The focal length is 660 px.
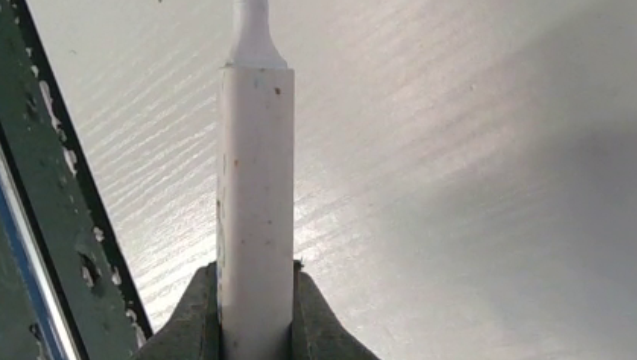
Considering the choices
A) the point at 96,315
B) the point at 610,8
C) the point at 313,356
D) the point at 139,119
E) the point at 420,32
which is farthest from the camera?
the point at 96,315

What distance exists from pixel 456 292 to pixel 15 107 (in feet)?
0.641

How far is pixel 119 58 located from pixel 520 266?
0.476ft

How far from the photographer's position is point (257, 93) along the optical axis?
101 millimetres

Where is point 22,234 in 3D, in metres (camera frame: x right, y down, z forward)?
(-0.129, 0.024, 0.275)

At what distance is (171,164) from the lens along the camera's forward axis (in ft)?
0.696

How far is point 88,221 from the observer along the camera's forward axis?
0.243 meters

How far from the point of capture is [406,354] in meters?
0.170

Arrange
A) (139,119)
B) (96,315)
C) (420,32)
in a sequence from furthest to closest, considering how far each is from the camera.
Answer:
(96,315) > (139,119) > (420,32)

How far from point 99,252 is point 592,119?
178 mm

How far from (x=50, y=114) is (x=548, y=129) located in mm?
184

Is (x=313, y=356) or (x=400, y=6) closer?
(x=313, y=356)

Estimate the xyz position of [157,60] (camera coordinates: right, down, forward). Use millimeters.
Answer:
(-52, -38, 208)

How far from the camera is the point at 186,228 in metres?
0.212

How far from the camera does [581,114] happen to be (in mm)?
136

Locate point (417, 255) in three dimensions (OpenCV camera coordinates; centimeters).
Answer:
(2.4, 1.9, 16.4)

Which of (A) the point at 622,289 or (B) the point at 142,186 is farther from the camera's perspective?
(B) the point at 142,186

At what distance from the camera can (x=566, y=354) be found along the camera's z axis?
0.479ft

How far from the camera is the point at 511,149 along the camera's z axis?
0.146 metres

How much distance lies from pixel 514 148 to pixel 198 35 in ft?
0.325

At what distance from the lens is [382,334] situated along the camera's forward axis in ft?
0.569

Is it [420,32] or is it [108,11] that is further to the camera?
[108,11]

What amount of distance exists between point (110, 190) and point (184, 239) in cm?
4.1
